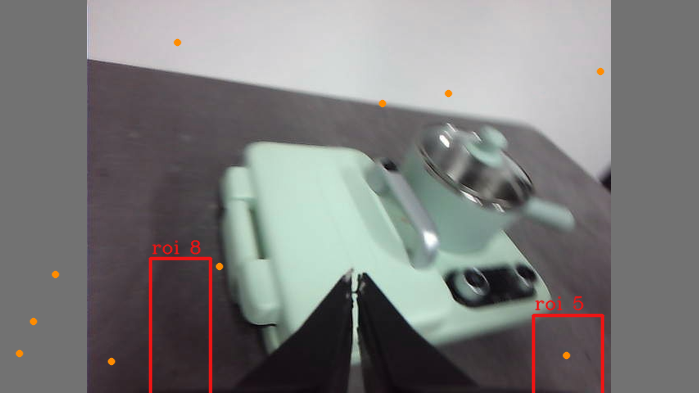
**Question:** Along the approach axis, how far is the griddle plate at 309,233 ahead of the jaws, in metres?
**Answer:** roughly 0.203m

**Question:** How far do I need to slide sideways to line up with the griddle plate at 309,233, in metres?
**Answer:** left by 0.043m

